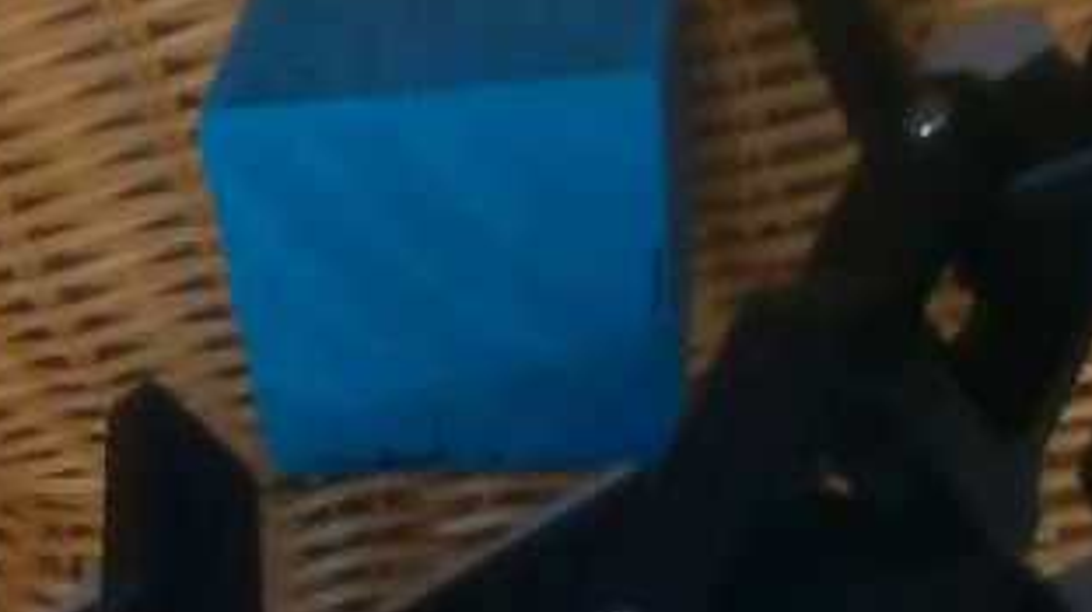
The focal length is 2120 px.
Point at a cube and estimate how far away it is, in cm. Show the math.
Pixel: (453, 180)
Edges: (210, 196), (675, 179)
Span in pixels = sqrt((675 - 210)^2 + (196 - 179)^2) = 465 px
Actual span ≈ 5.0 cm
Distance = focal length * actual span / span in pixels = 2120 * 5.0 / 465 = 22.8 cm
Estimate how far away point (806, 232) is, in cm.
28.1
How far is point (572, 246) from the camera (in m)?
0.229
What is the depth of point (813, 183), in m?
0.278
